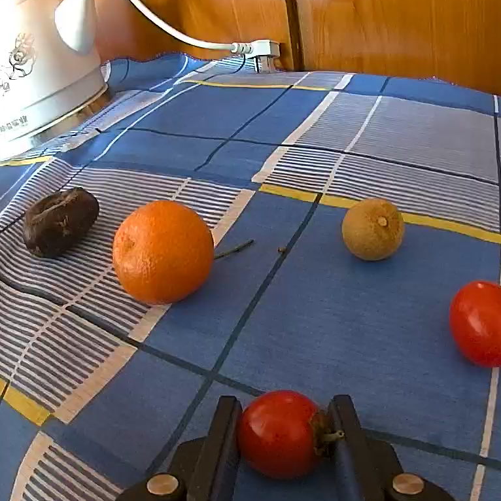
Starting at the middle of the photo, does the path to the orange near column 163, row 244 head away from or towards the left border?
Answer: towards
If a flashlight at the dark fruit near column 57, row 220 were aimed straight at the tomato near column 486, row 320, which way across the photo would its beam point, left or right?
Answer: right
To avoid crossing, the arm entering from the image's left edge should take which object, the dark fruit near column 57, row 220 or the tomato near column 486, row 320?
Answer: the dark fruit
Viewing this photo on a small screen that starts at the top and scrolls down, which of the dark fruit near column 57, row 220 or the tomato near column 486, row 320 comes into view first?
Answer: the dark fruit
